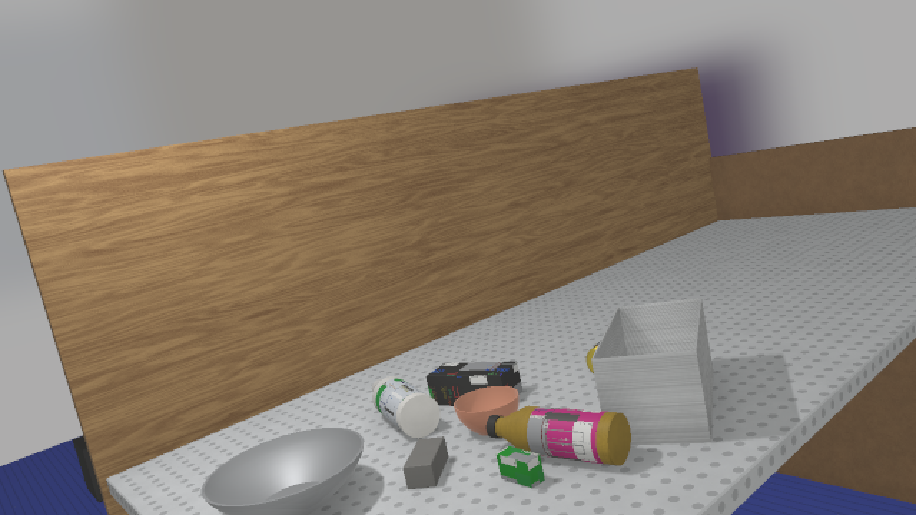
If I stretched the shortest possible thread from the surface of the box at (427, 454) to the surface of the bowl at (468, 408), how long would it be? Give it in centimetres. 4.5 cm.
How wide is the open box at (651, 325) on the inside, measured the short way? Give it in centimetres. 11.9 cm.
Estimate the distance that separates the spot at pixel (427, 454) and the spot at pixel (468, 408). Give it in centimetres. 15.2 cm.
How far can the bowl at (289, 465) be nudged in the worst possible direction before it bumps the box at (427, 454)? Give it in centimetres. 5.6 cm.
